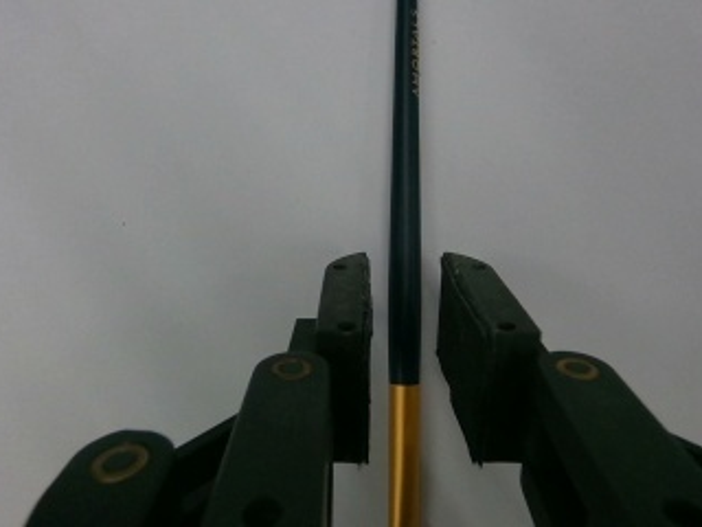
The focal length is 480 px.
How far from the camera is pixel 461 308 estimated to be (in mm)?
82

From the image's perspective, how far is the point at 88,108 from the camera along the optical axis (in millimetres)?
128

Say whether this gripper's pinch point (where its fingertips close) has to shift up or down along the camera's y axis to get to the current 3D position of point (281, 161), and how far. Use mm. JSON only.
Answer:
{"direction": "up", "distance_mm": 33}

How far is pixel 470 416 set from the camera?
0.255 ft

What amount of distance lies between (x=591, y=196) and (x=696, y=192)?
2.6cm

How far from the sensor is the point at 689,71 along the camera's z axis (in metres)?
0.12

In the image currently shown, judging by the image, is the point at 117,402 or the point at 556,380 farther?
the point at 117,402

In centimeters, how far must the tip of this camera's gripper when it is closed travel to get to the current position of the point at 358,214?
2.3

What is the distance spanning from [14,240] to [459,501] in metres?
0.13

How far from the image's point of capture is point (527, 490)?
0.07 meters

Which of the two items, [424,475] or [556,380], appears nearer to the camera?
[556,380]

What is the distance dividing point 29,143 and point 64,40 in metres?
0.03

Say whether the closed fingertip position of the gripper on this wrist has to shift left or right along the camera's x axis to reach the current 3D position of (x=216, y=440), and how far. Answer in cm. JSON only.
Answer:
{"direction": "left", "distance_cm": 3.0}

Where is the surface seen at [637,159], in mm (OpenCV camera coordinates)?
(72, -26, 117)

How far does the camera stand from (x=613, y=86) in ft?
0.39

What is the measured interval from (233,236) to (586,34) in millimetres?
105

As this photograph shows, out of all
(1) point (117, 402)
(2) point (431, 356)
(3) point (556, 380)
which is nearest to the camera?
(3) point (556, 380)

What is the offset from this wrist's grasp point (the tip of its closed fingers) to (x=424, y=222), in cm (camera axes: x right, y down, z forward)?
(0.7, -1.7, 0.8)

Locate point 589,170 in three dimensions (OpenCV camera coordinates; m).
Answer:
(0.060, -0.023, 0.118)

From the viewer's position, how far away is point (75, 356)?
12.5cm

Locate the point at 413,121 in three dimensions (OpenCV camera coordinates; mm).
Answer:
(16, -36, 120)

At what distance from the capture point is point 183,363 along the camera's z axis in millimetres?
122

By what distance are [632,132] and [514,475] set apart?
0.09 meters

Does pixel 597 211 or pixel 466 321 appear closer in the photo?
pixel 466 321

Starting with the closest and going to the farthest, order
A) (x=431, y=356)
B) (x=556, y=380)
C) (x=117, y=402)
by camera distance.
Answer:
(x=556, y=380), (x=431, y=356), (x=117, y=402)

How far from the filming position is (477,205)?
0.12m
